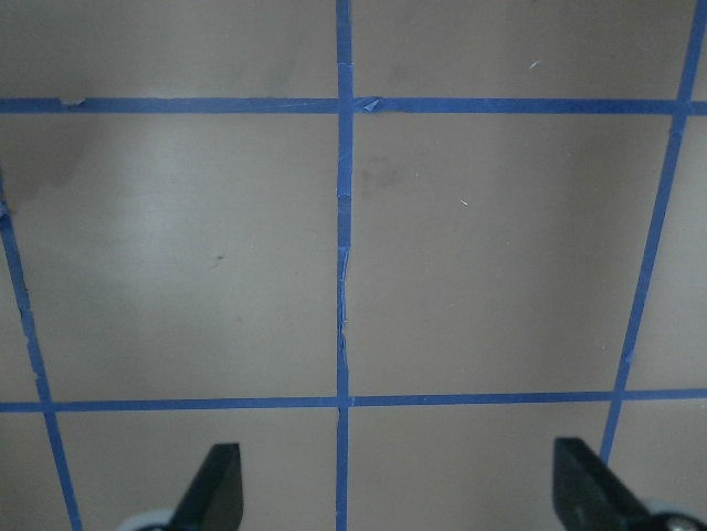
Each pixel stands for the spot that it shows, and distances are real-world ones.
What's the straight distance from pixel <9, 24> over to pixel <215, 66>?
13.0 centimetres
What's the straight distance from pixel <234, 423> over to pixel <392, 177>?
24.2 centimetres
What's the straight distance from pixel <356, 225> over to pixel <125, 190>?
16.4 centimetres
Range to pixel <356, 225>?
37.6 centimetres
